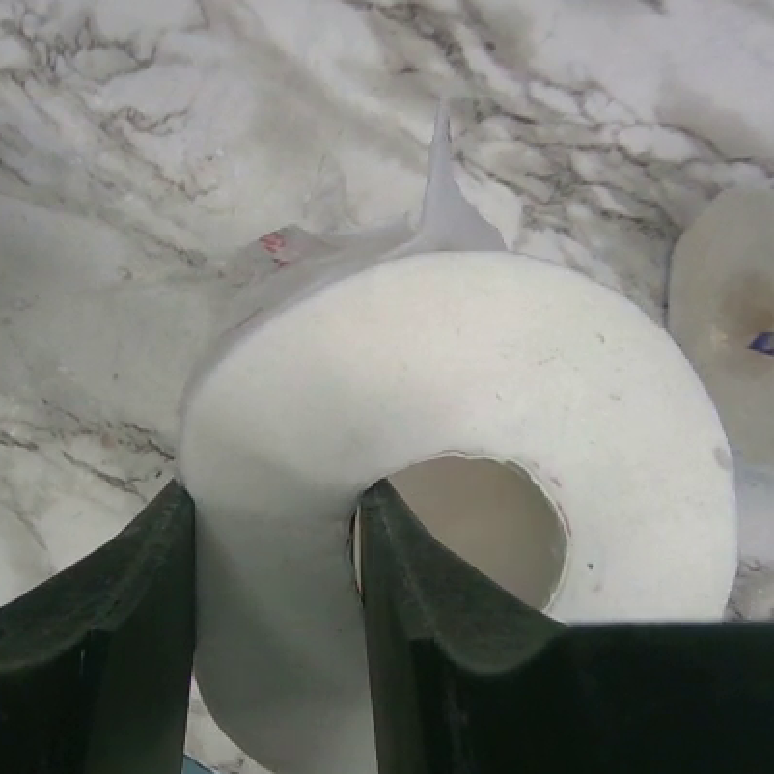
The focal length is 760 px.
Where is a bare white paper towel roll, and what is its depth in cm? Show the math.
Location: (402, 361)
Endpoints: (199, 680), (646, 318)
Span in the image = √((646 - 199)² + (680 - 318)²) = 575 px
Actual span ≈ 10.5 cm
Depth = focal length × actual span / span in the image = 760 × 10.5 / 575 = 13.9 cm
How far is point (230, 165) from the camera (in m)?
0.31
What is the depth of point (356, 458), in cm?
13.5
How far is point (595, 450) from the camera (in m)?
0.14
